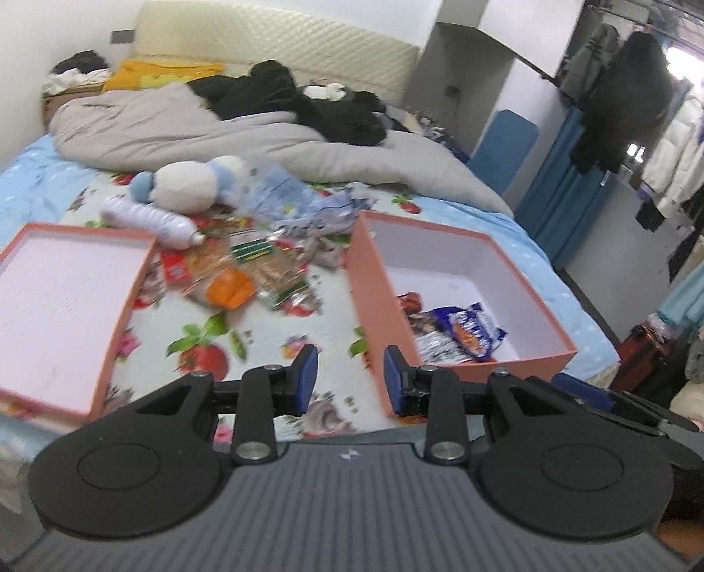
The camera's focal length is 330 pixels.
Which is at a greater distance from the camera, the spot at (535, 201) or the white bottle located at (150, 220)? the spot at (535, 201)
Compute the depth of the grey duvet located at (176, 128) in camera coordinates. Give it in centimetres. approx. 77.3 cm
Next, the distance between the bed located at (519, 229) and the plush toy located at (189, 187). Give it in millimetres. approx. 1045 mm
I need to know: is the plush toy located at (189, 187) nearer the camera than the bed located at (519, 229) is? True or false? true
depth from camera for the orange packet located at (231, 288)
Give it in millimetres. approx. 452 mm
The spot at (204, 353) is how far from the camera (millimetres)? approx. 394 mm
